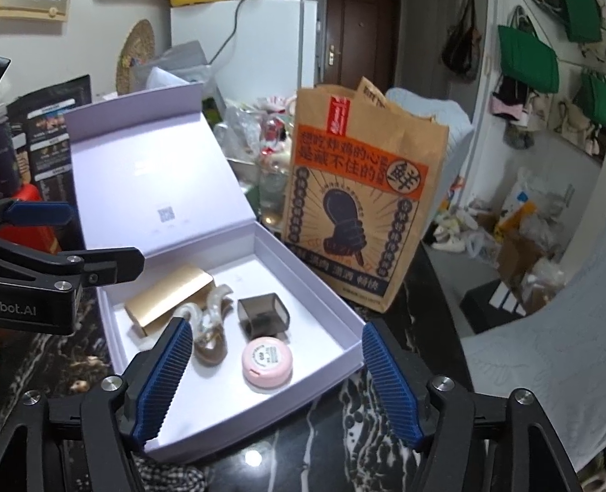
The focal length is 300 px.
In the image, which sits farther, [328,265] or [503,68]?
[503,68]

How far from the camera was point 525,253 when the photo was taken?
1.346 m

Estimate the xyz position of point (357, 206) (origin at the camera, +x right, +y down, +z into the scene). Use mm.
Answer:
(57, -40, 307)

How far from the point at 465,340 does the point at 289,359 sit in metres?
0.575

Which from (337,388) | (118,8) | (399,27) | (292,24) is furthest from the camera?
(399,27)

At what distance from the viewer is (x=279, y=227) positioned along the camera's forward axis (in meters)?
0.468

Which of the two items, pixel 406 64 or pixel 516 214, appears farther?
pixel 406 64

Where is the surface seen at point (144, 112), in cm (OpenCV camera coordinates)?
(-23.6, -20.3, 37.7)

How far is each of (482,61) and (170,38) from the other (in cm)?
166.6

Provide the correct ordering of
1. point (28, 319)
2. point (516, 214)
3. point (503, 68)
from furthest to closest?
point (516, 214), point (503, 68), point (28, 319)

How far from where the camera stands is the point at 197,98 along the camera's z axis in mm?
418

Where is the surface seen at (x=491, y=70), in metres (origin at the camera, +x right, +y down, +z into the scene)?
(1.137, -1.008, 1.299)

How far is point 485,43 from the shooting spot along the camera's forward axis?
1.233 metres

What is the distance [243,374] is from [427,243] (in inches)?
67.36

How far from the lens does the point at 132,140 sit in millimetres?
370

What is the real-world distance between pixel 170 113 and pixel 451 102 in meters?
0.624

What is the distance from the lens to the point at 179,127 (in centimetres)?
41.0

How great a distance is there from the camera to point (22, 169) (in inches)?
11.73

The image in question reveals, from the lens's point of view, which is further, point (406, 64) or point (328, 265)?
point (406, 64)

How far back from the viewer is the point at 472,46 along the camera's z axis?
1461mm

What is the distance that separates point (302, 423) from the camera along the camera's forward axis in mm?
242

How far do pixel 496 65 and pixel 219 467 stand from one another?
2.036 metres

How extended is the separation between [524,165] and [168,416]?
2.265 meters
